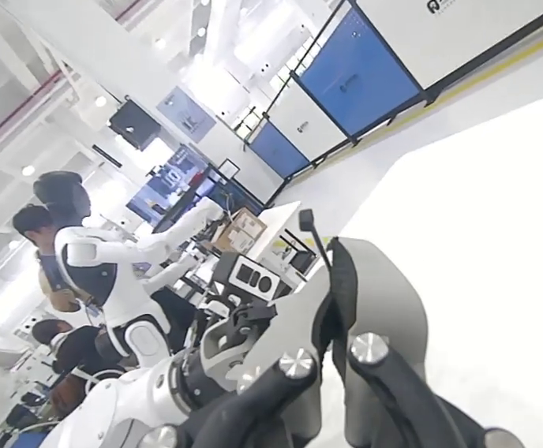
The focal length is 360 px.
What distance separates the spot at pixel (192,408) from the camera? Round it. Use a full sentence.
From the look of it, the spot at pixel (192,408) is 31 centimetres from the camera.
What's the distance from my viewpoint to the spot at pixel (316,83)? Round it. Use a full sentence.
From the lens, the spot at pixel (316,83) is about 292 centimetres away.
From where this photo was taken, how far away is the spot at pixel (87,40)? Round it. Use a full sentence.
The picture puts the spot at pixel (87,40) at a depth of 359 centimetres.
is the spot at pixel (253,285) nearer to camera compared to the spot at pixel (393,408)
no
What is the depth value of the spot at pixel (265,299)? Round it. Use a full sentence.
The picture puts the spot at pixel (265,299) at a depth of 36 centimetres.
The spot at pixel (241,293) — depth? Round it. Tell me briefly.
The spot at pixel (241,293) sits 36 centimetres from the camera.
